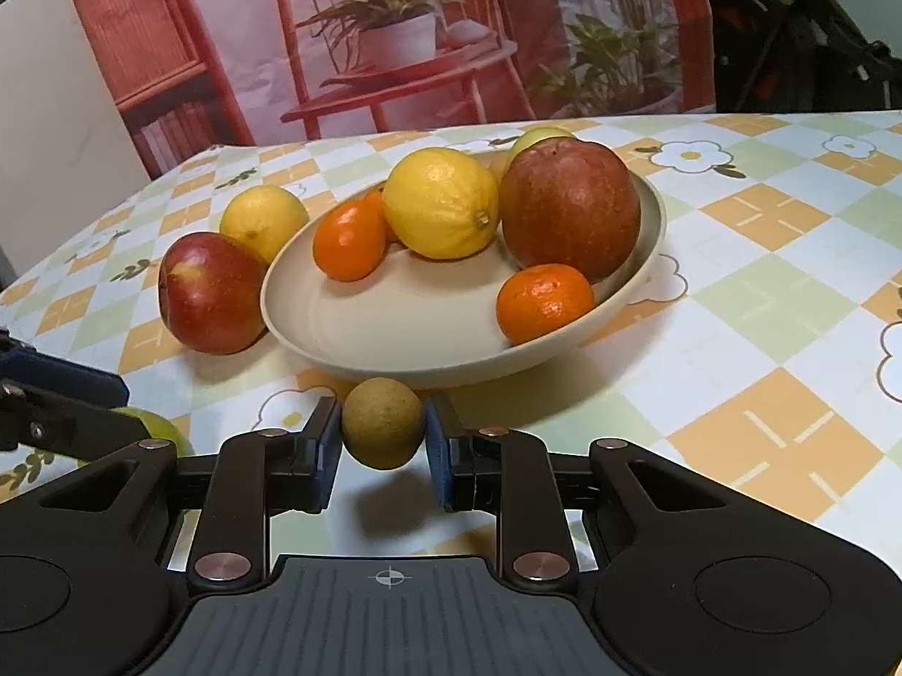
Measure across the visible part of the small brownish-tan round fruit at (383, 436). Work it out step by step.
Real size ≈ 2.4 cm
Edges: (383, 377), (383, 470)
Size in pixels = 470 - 377 = 93 px
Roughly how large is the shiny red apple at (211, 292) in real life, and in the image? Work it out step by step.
Real size ≈ 6.2 cm
Edges: (210, 354), (213, 232)
Size in pixels = sqrt((213 - 210)^2 + (354 - 232)^2) = 122 px
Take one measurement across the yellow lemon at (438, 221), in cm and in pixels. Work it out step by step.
Real size ≈ 5.4 cm
Edges: (437, 261), (442, 148)
Size in pixels = sqrt((442 - 437)^2 + (261 - 148)^2) = 113 px
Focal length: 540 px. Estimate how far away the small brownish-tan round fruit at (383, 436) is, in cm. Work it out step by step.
Distance from the camera = focal length * real size / size in pixels = 540 * 2.4 / 93 = 13.9 cm
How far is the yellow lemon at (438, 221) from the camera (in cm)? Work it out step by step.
Distance from the camera = focal length * real size / size in pixels = 540 * 5.4 / 113 = 25.8 cm
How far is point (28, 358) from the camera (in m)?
0.181
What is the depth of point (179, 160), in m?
0.927
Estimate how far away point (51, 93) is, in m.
1.076
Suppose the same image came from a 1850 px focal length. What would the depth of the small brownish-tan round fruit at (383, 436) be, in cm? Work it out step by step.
Distance from the camera = focal length * real size / size in pixels = 1850 * 2.4 / 93 = 47.7 cm
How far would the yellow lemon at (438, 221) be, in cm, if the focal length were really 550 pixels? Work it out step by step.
Distance from the camera = focal length * real size / size in pixels = 550 * 5.4 / 113 = 26.3 cm
